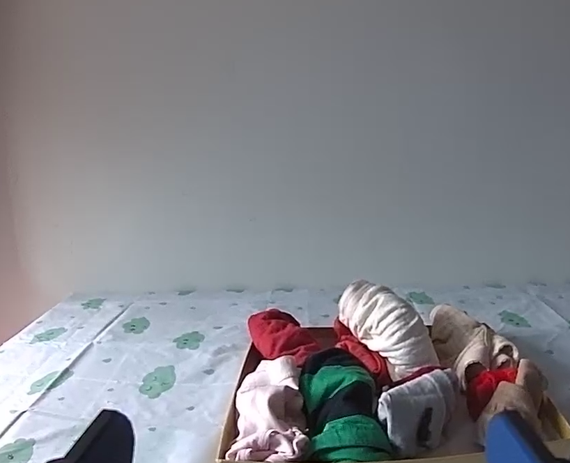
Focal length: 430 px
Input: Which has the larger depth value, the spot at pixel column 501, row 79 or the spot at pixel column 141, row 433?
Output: the spot at pixel column 501, row 79
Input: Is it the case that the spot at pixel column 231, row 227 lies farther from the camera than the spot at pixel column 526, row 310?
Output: yes
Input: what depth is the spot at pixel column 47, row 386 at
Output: approximately 44.6 centimeters
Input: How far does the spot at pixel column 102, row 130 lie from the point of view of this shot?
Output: approximately 74.0 centimeters
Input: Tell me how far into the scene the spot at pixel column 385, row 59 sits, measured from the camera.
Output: approximately 68.3 centimeters
